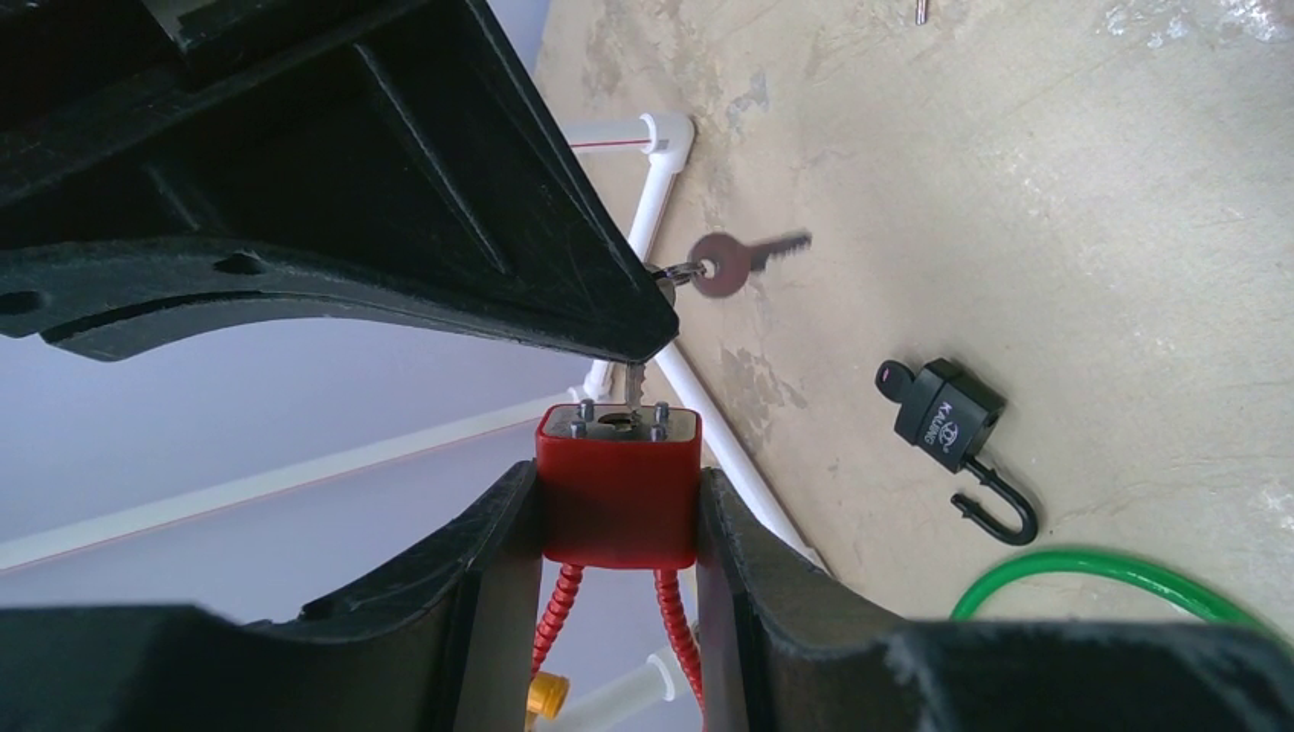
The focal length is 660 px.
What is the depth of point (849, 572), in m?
0.531
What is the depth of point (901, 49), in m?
0.394
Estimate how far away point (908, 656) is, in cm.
3.6
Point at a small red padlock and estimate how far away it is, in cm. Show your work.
Pixel: (617, 461)
Opposite edges: (613, 568), (620, 406)
Size in the image = √((620 - 613)² + (568 - 406)²) = 162 px
True size ≈ 3.3 cm
Depth = focal length · true size / size in the image = 660 · 3.3 / 162 = 13.4 cm
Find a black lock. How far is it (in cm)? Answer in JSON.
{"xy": [949, 407], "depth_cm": 38.8}
